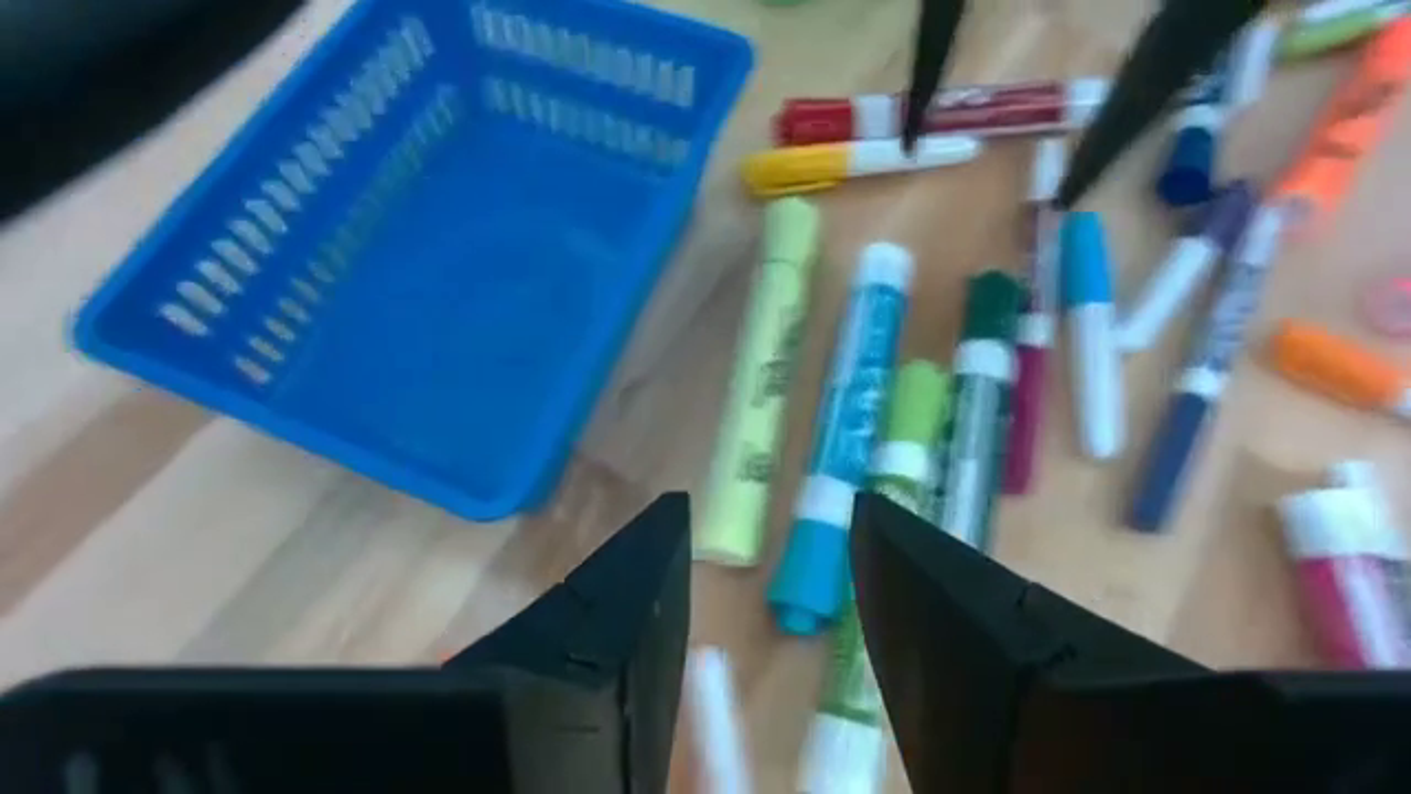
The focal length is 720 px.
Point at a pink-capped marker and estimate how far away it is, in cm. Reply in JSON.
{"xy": [1037, 232], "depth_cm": 24.8}
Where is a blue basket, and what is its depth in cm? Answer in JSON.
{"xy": [380, 290], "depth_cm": 22.8}
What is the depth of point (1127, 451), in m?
0.22
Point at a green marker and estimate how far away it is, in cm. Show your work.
Position in the image: (746, 444)
Endpoints: (732, 375), (788, 387)
Apparent span = √((788 - 732)² + (387 - 375)²) = 57 px
Actual span ≈ 1.6 cm
Depth = focal length · actual span / apparent span = 720 · 1.6 / 57 = 20.2 cm
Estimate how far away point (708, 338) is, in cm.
22.9
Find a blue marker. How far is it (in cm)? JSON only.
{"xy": [810, 583], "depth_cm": 18.2}
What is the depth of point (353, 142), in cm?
22.0
